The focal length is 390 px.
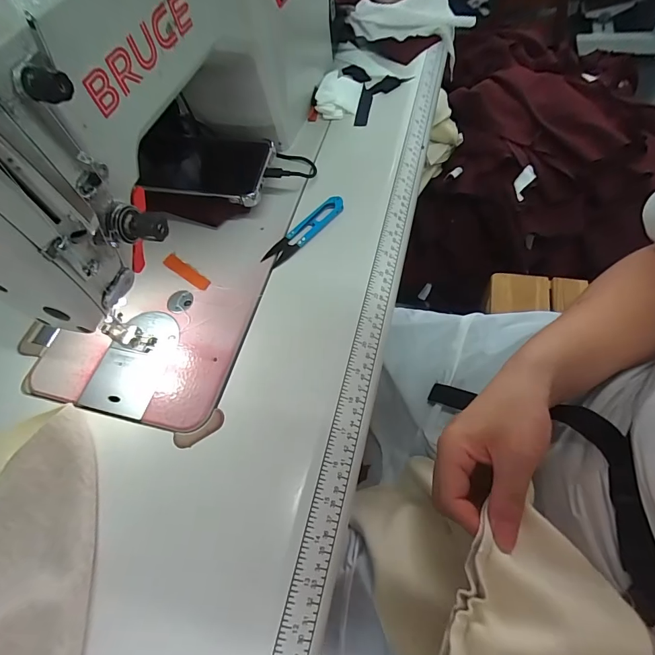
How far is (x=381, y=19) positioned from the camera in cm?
52.6

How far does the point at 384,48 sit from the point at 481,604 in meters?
0.617

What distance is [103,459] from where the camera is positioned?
301 mm

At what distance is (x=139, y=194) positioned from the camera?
28.1 cm

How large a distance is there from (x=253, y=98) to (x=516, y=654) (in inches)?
20.01

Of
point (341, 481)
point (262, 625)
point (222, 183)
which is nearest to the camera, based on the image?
point (262, 625)

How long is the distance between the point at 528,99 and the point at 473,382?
65.6 cm

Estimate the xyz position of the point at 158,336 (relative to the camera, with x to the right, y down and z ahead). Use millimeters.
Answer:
(-152, 8, 355)

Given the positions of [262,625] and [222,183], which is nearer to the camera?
[262,625]

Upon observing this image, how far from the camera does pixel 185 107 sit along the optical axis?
0.438 metres

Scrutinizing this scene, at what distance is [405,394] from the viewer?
0.498 metres

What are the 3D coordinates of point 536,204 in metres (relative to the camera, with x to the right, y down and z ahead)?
(0.369, -0.218, 0.698)

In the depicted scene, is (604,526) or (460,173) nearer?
(604,526)

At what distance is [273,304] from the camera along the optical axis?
1.171 feet

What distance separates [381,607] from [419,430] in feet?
0.628

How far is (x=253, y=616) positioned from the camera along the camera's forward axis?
24.3 centimetres

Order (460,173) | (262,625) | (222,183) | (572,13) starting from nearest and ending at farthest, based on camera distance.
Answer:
(262,625), (222,183), (460,173), (572,13)

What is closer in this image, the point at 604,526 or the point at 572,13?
the point at 604,526

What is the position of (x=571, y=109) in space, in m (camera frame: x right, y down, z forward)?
(0.485, -0.433, 0.785)

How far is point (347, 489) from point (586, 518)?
0.650 ft

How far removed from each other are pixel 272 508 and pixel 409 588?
0.186 meters

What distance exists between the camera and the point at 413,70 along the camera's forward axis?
19.57 inches

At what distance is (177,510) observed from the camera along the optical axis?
0.278 m
